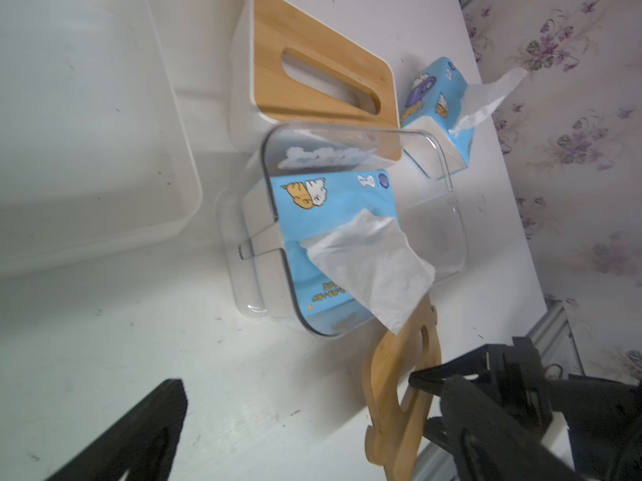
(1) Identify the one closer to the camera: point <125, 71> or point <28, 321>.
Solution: From the camera's viewpoint, the closer of point <125, 71> and point <28, 321> is point <28, 321>.
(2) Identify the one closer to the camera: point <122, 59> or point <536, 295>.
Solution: From the camera's viewpoint, the closer of point <122, 59> and point <536, 295> is point <122, 59>.
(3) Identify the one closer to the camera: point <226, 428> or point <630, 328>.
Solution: From the camera's viewpoint, the closer of point <226, 428> and point <630, 328> is point <226, 428>.
